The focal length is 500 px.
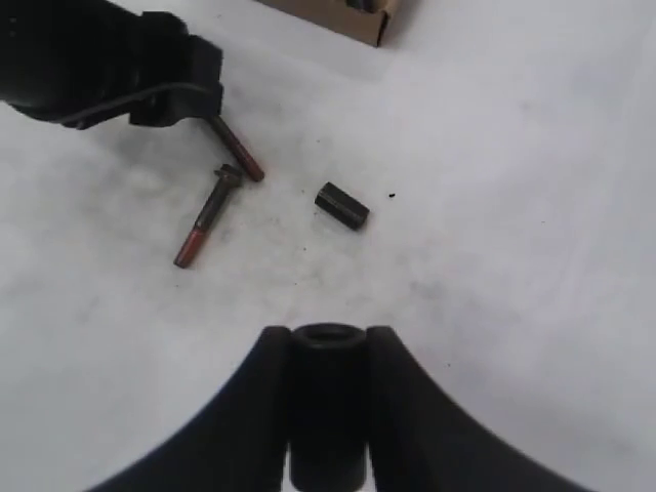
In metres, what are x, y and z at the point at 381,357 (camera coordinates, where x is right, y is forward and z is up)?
(0.011, 0.099, -0.026)

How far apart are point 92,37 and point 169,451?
198 mm

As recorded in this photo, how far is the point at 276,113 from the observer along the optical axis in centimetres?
35.4

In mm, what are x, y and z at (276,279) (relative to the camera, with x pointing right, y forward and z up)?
(-34, 328, -36)

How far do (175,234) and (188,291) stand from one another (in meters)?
0.039

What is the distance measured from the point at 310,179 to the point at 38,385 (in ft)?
0.699

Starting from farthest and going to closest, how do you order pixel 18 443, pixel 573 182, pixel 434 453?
pixel 573 182 → pixel 18 443 → pixel 434 453

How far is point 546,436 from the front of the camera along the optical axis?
30.7cm

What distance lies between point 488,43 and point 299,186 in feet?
0.570

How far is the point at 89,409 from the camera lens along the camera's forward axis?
12.17 inches

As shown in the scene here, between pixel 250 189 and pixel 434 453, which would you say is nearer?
pixel 434 453

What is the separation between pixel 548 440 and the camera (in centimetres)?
30.6

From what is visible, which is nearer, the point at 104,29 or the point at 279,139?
the point at 104,29

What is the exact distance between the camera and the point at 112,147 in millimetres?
347

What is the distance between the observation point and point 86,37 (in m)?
0.211

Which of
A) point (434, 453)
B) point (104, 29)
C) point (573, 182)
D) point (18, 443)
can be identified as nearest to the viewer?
point (434, 453)

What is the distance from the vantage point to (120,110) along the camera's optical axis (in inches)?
9.62

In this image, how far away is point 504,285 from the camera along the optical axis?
32.8cm

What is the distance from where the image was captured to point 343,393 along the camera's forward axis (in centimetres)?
10.3

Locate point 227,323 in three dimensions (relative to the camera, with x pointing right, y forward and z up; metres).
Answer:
(-0.065, 0.321, -0.064)

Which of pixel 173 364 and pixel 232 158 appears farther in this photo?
pixel 232 158

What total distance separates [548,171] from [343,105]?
14.8 cm

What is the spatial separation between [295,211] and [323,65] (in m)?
0.111
